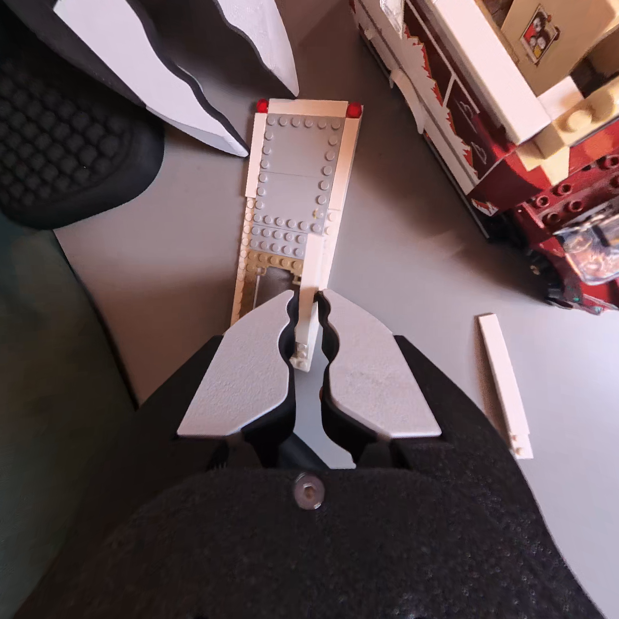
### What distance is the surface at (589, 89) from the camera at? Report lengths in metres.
0.099 meters

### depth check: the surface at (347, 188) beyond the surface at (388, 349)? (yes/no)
yes

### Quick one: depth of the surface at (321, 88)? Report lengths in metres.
0.151 meters

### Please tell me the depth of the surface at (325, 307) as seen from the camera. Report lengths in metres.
0.113 meters

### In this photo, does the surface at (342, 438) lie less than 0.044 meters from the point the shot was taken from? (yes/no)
no

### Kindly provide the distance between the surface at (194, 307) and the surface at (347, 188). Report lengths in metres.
0.140 meters

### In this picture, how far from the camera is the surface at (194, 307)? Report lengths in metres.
0.201 meters

